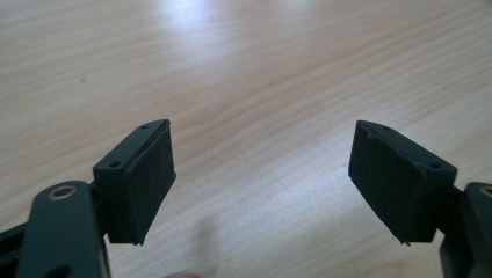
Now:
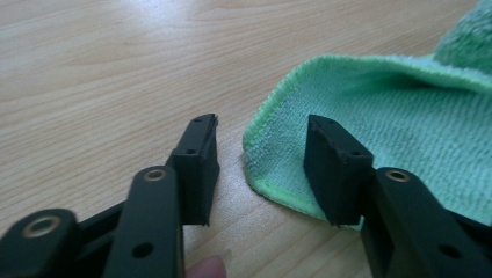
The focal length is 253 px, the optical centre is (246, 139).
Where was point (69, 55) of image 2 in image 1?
[206, 17]
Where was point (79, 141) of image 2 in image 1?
[219, 52]
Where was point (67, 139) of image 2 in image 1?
[213, 51]
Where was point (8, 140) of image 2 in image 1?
[183, 51]
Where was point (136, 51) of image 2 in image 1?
[243, 15]
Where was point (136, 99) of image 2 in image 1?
[247, 35]
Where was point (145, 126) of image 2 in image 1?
[253, 46]
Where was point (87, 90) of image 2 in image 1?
[219, 32]
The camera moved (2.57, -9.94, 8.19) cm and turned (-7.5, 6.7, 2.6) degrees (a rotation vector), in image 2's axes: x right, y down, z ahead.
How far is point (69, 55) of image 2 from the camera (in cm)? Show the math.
Same point in image 1: (206, 17)
Lens distortion: small
Corrected for the turn = (206, 17) rotated by (7.5, -6.7, -2.6) degrees = (164, -28)
Disparity in x = 164 - 69 = 95 px
Pixels from centre = 164 - 246 = -82 px
Depth = (focal length · move right - pixels from centre · move ahead) / disparity = (253 · 2.57 - (-82) · 8.19) / 95 = (650.21 - (-671.58)) / 95 = 1321.79 / 95 = 13.9 cm
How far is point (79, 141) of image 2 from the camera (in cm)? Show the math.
Same point in image 1: (219, 52)
Lens distortion: small
Corrected for the turn = (219, 52) rotated by (7.5, -6.7, -2.6) degrees = (181, 13)
Disparity in y = 13 - 141 = -128 px
Pixels from centre = 13 - 139 = -126 px
Depth = (focal length · move down - pixels from centre · move ahead) / disparity = (253 · (-9.94) - (-126) · 8.19) / (-128) = (-2514.82 - (-1031.94)) / (-128) = -1482.88 / (-128) = 11.6 cm
